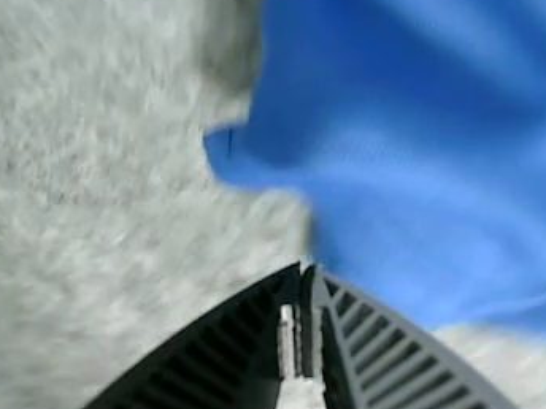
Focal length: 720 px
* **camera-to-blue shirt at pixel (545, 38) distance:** 158mm
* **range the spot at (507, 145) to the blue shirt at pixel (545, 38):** 26mm
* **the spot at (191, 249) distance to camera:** 187mm
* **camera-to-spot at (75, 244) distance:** 189mm
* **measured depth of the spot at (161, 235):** 186mm
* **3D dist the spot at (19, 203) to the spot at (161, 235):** 35mm
